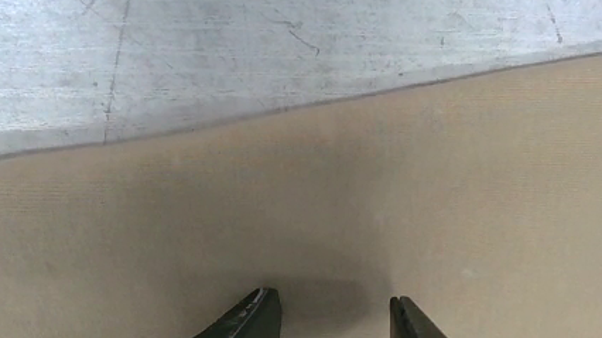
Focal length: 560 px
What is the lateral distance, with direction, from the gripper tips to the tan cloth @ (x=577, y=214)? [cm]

Something like 7.6 centimeters to the right.

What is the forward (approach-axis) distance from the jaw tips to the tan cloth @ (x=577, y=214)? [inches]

Around 1.5 inches forward.

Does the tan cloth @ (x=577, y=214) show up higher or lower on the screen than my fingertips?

In the picture, the tan cloth @ (x=577, y=214) appears higher than the fingertips.

